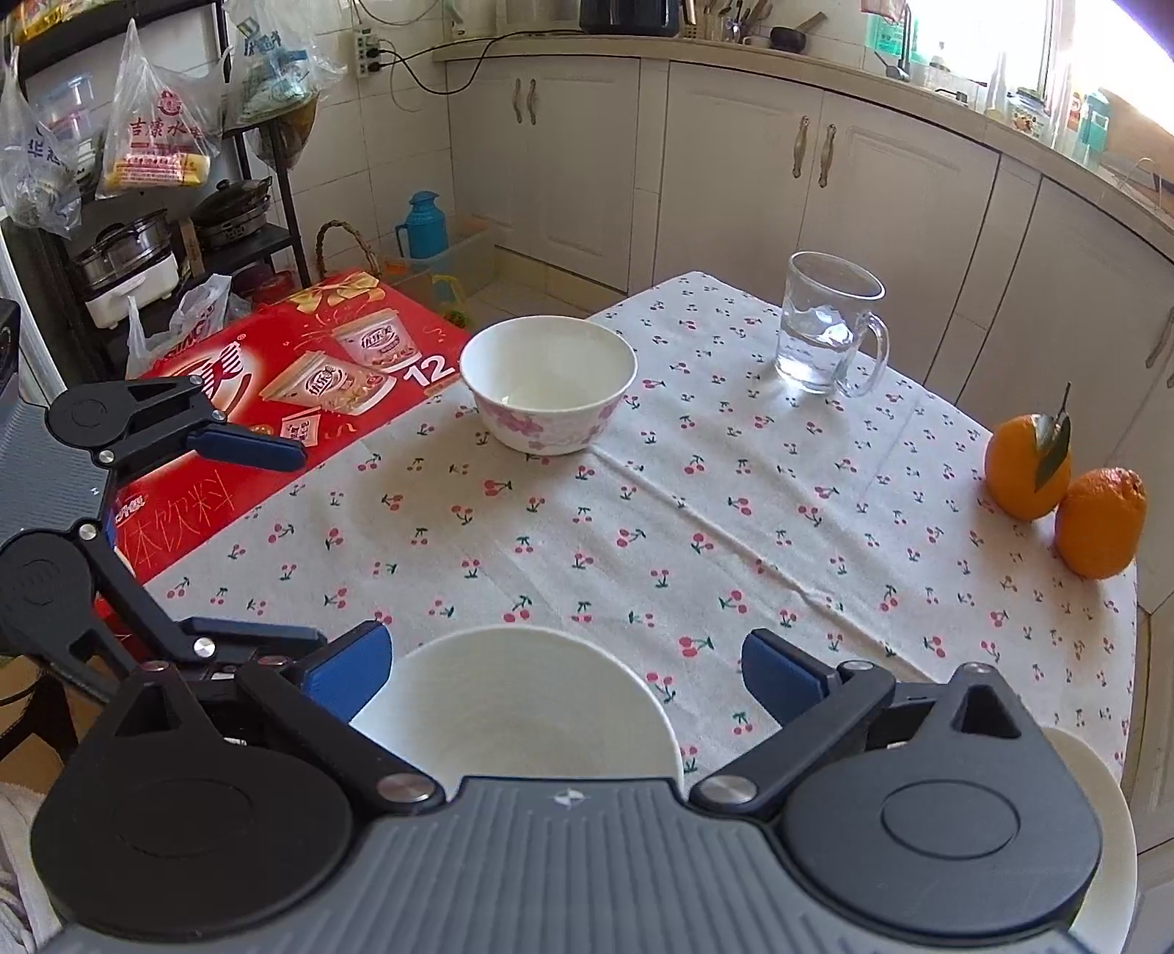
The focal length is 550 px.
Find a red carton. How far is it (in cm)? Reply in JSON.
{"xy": [332, 362], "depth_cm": 48.0}
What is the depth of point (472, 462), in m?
0.348
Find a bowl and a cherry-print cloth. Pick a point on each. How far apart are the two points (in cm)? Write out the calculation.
Bowl: at (548, 379), depth ~ 37.9 cm
Cherry-print cloth: at (731, 501), depth ~ 33.1 cm
Offset in the image plane ~ 14.5 cm
Depth offset = 37.9 - 33.1 = 4.8 cm
Total distance = sqrt(offset in the image plane**2 + depth offset**2) = sqrt(14.5**2 + 4.8**2) = 15.3 cm
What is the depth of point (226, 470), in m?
0.382
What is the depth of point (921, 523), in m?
0.320
